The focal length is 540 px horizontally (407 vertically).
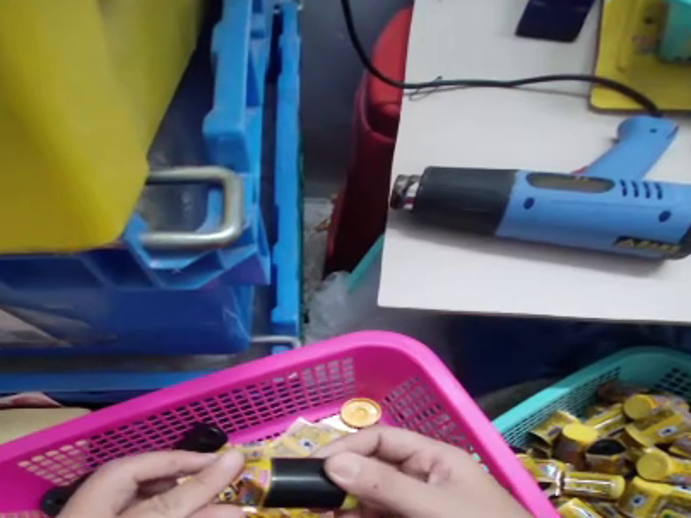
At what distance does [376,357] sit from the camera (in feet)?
1.250

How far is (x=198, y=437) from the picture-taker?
36.3 cm

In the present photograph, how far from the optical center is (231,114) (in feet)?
0.949

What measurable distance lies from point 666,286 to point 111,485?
0.483 meters

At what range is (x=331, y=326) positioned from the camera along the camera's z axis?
0.718m

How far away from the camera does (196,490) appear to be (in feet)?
0.606

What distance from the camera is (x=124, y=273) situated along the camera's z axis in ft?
0.867

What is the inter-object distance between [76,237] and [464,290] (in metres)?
0.348

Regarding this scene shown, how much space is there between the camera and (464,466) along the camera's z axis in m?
0.225

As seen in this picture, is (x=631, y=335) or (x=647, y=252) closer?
(x=647, y=252)

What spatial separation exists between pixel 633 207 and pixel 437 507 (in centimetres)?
36.7

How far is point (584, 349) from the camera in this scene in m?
0.631

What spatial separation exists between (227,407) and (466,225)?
0.946 feet

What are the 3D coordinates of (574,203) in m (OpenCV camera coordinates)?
(0.174, -0.049, 0.477)

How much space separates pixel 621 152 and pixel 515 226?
14.6cm

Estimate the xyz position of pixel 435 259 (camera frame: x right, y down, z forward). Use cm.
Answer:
(7.7, 0.5, 50.6)

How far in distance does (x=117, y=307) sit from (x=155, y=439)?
0.135m

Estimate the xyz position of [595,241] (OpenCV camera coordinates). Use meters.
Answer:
(0.197, -0.011, 0.482)

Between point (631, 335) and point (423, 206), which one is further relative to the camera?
point (631, 335)

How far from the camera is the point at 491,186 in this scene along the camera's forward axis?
48.8 cm
